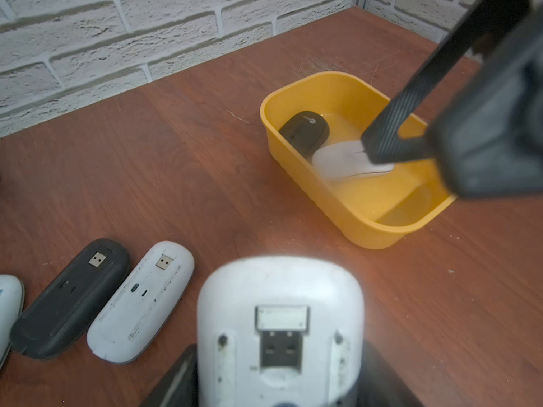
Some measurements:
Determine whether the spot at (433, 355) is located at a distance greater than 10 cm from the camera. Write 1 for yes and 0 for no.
1
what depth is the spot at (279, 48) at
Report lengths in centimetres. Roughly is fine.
54 cm, roughly.
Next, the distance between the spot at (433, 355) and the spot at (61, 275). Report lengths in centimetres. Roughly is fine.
They're about 37 cm apart.
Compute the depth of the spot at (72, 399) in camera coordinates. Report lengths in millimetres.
About 213 mm.
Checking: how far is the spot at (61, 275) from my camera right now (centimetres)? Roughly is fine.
Roughly 25 cm from the viewpoint.
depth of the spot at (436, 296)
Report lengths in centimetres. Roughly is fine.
About 25 cm.
